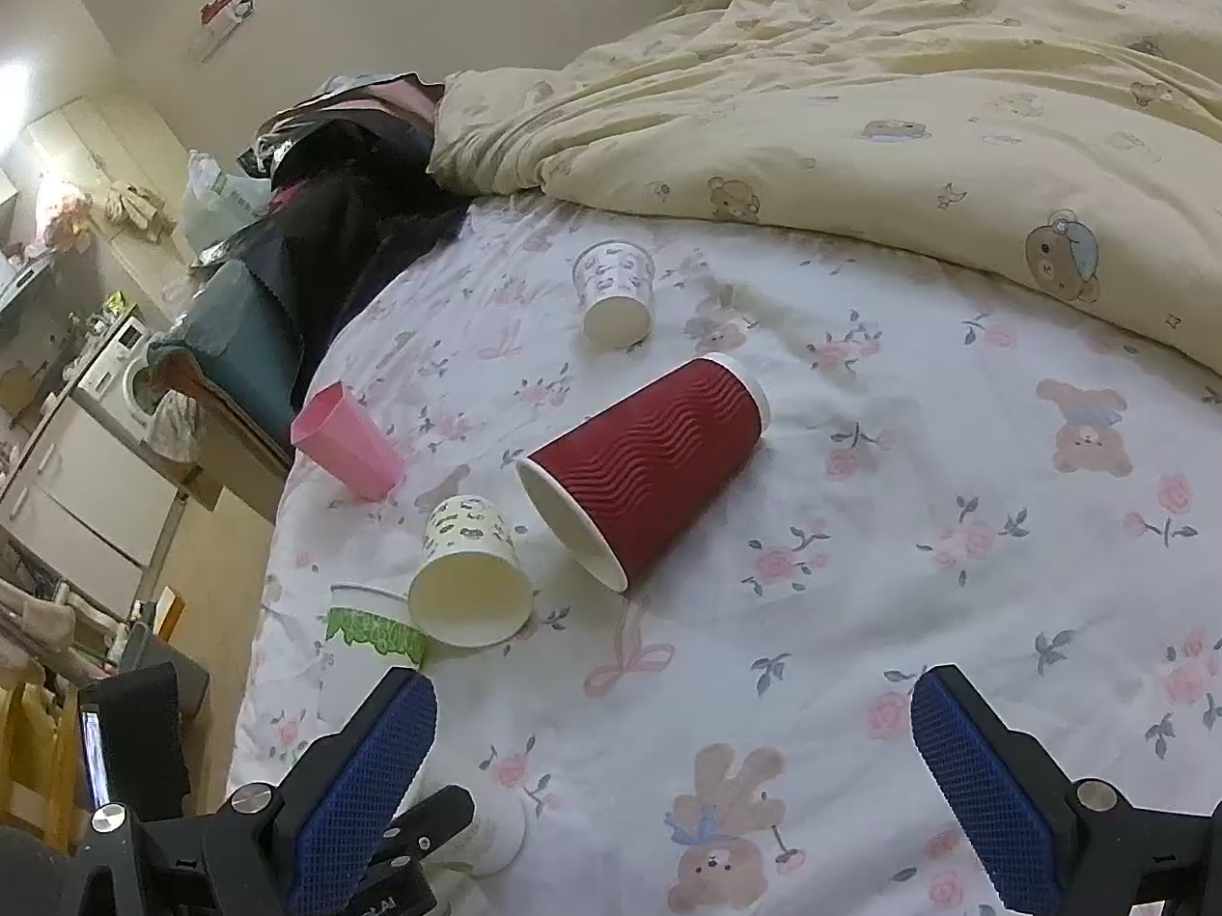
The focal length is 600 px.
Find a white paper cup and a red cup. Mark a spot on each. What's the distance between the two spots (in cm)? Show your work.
White paper cup: at (468, 596), depth ≈ 31.5 cm
Red cup: at (635, 475), depth ≈ 28.8 cm
Difference in the image plane ≈ 11.6 cm
Depth difference = 31.5 - 28.8 = 2.7 cm
Total distance = √(difference in the image plane² + depth difference²) = √(11.6² + 2.7²) = 11.9 cm
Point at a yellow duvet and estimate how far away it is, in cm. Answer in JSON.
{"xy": [1053, 113], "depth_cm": 32.0}
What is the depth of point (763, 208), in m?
0.444
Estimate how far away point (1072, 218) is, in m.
0.255
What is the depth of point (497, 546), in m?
0.312
